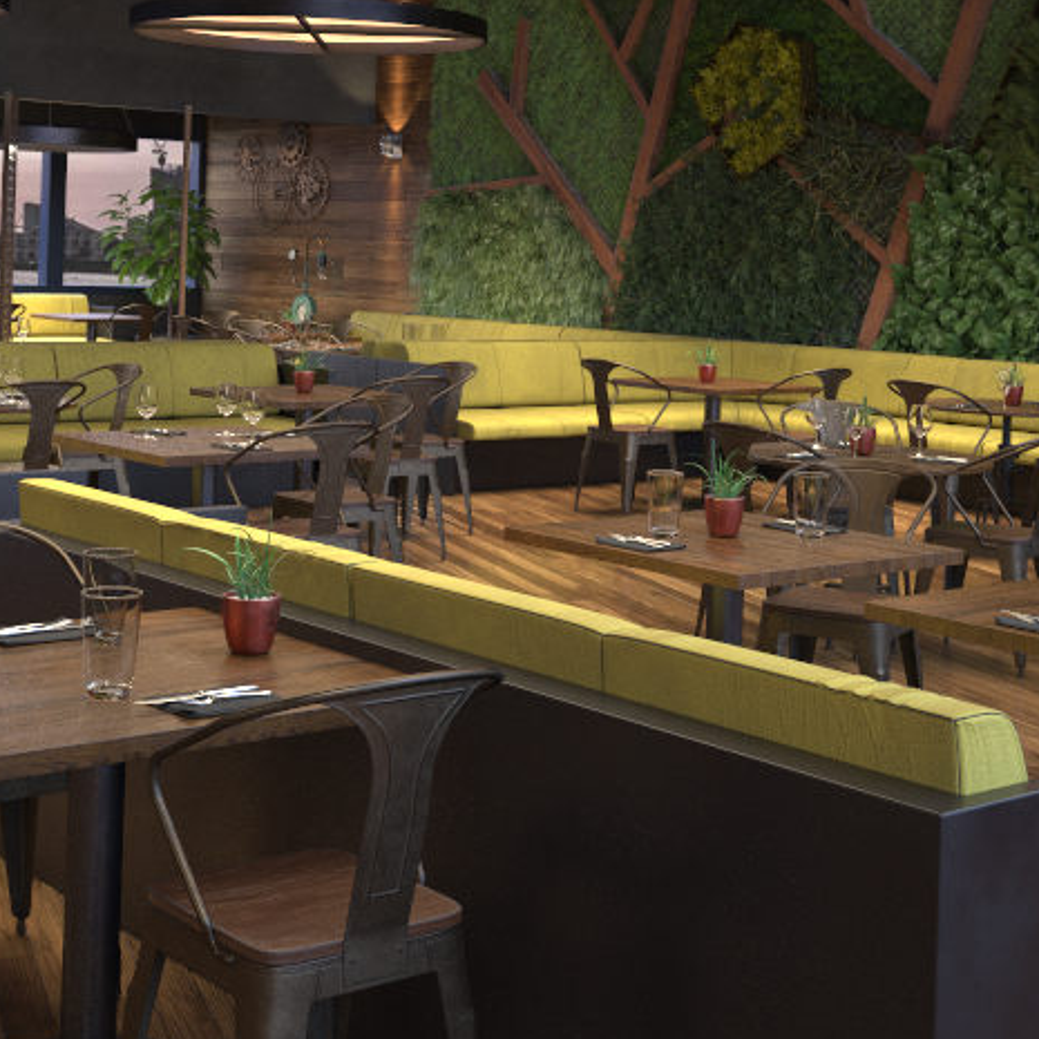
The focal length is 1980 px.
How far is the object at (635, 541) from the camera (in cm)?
532.3
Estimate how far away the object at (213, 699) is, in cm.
333.7
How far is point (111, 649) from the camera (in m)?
3.318
